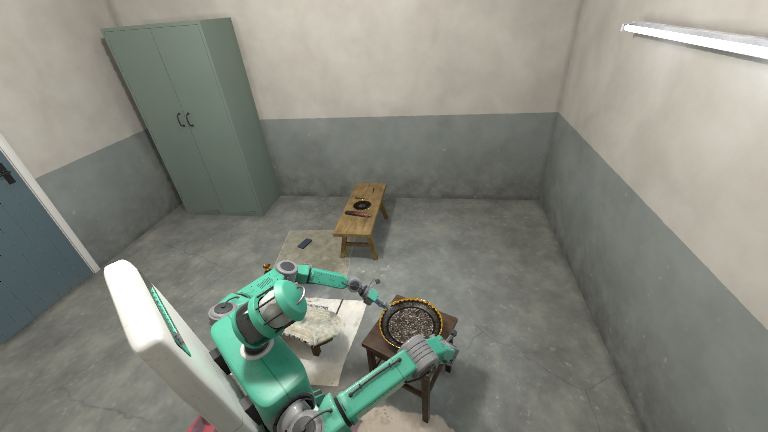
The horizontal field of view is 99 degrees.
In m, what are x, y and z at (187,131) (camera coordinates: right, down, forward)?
(-1.829, -0.786, 3.050)

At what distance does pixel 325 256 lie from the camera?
2.857 meters

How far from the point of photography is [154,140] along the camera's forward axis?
10.373ft

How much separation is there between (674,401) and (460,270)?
1406 mm

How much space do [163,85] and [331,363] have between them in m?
2.707

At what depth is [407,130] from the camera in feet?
10.441

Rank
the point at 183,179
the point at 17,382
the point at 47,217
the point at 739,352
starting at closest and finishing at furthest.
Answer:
the point at 739,352, the point at 17,382, the point at 47,217, the point at 183,179

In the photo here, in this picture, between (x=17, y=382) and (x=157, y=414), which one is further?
(x=17, y=382)

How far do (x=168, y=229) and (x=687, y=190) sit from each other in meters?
4.062

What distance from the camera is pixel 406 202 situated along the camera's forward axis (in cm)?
352.3

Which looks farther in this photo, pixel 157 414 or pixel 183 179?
pixel 183 179

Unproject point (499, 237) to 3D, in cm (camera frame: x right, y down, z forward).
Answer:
(102.6, 19.1, 291.1)

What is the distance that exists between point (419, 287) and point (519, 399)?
964 mm

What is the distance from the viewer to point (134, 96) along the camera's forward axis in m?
2.936

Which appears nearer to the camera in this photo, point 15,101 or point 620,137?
point 620,137

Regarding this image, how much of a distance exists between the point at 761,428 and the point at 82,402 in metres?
3.091

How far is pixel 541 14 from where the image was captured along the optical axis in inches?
98.98

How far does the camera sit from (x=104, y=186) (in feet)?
9.730

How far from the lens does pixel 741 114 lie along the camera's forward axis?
43.87 inches

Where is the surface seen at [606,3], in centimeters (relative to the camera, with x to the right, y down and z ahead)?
(140.7, -134.3, 207.2)

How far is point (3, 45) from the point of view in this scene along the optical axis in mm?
2261

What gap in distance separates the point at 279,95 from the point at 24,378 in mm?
2766

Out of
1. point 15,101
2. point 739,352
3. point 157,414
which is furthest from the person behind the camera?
point 15,101
